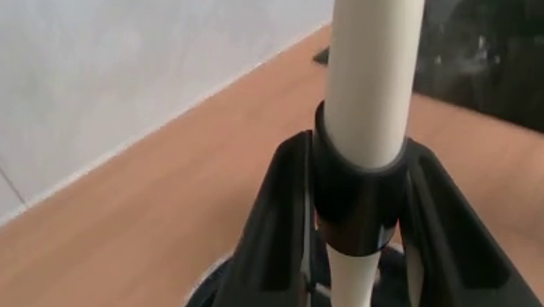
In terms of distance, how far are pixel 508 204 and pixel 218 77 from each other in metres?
0.54

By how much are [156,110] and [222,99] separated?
112 millimetres

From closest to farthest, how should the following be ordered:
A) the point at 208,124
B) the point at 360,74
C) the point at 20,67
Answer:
the point at 360,74 → the point at 20,67 → the point at 208,124

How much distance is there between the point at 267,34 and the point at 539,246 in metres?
0.63

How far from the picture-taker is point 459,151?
0.63 meters

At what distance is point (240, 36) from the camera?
0.86m

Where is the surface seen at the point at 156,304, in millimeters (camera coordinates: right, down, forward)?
(-118, 157, 478)

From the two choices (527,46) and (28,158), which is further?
(527,46)

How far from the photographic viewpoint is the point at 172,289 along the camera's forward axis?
49.2 cm

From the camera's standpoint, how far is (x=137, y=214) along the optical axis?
23.29 inches

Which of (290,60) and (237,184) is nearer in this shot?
(237,184)

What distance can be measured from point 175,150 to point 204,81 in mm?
184

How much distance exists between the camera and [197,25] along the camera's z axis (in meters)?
0.78

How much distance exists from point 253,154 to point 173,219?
16.1cm

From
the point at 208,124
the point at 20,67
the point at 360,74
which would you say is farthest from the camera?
the point at 208,124

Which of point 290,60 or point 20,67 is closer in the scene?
point 20,67

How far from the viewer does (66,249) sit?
55.8 centimetres

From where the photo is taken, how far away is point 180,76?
2.592 feet

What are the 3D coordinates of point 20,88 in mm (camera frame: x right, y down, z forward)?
(-310, -80, 601)

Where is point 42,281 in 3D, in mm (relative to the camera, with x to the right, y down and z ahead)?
(-252, 142, 523)

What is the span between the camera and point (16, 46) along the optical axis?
0.58 metres

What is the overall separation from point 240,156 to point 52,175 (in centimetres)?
26.4

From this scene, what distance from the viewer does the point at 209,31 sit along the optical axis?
0.80m
